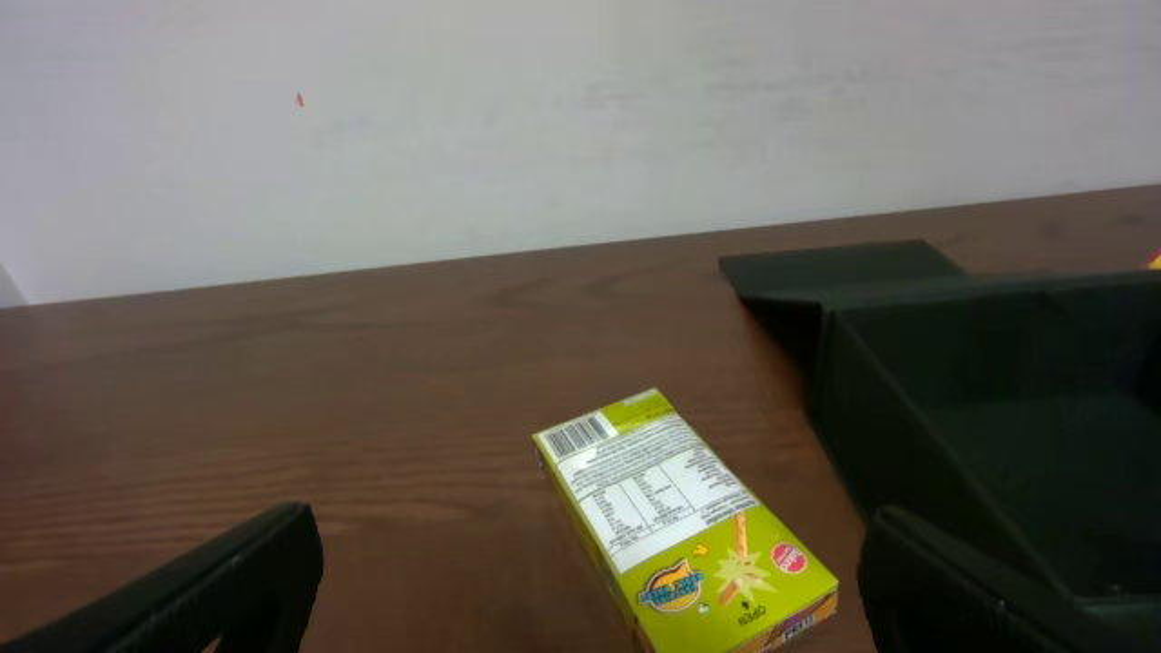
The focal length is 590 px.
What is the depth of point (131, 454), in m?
0.389
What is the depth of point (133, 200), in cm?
56.6
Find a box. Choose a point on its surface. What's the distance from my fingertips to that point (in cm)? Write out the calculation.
Where the fingertips would meet: pixel (581, 536), depth ≈ 9.5 cm
Box: pixel (719, 583), depth ≈ 24.1 cm
Forward = object depth - fingertip depth = 24.1 - 9.5 = 14.6 cm
Right of the fingertips ≈ 5.5 cm
Down from the fingertips ≈ 7.1 cm
Straight-line distance = √(forward² + right² + down²) = √(14.6² + 5.5² + 7.1²) = 17.1 cm
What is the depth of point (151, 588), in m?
0.065
